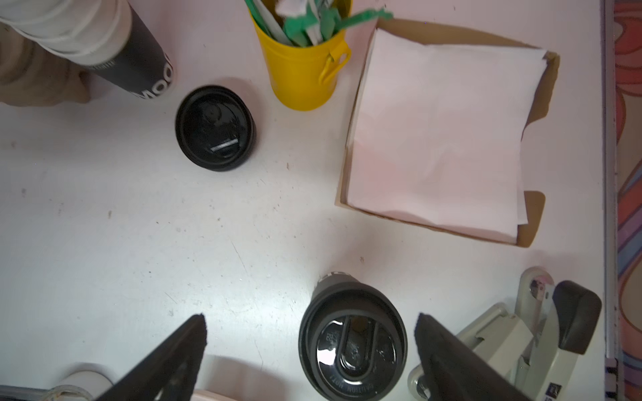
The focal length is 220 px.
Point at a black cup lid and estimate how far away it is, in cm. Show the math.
Location: (215, 123)
Edges: (182, 150), (246, 107)
Apparent span = sqrt((246 - 182)^2 + (150 - 107)^2) = 77 px
Physical span ≈ 9.3 cm
Depth = focal length * physical span / apparent span = 220 * 9.3 / 77 = 26.6 cm
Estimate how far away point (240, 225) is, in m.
0.303
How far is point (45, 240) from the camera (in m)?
0.304
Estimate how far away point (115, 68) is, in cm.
23.8
